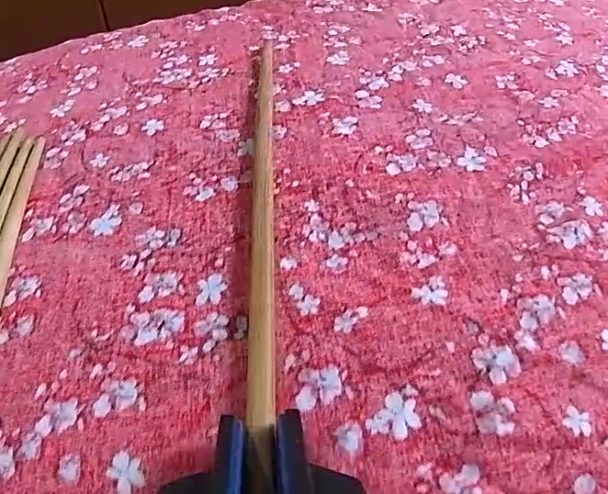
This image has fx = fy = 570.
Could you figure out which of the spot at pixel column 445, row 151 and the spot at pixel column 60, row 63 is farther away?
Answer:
spot at pixel column 60, row 63
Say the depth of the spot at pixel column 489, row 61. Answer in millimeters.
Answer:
246
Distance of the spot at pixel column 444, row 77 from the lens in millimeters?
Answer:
235
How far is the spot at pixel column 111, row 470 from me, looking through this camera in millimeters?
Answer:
119
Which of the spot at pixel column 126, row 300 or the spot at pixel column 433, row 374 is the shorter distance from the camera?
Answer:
spot at pixel column 433, row 374
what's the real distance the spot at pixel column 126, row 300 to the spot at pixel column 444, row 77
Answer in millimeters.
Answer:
163
